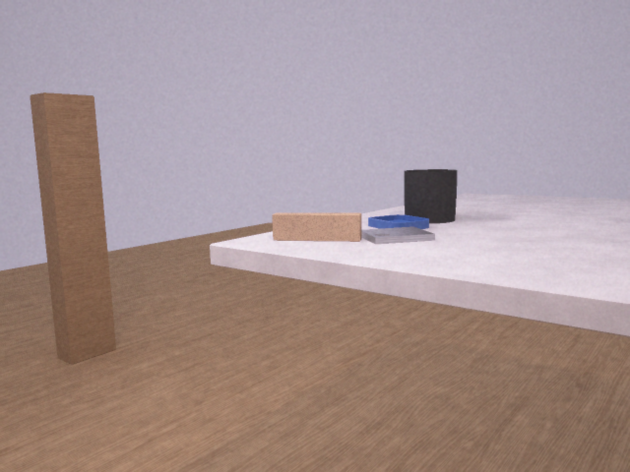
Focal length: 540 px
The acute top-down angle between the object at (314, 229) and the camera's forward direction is 78 degrees.
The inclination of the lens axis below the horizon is 9 degrees.
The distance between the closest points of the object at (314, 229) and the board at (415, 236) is 0.005 m.
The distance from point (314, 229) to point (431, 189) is 0.233 m.
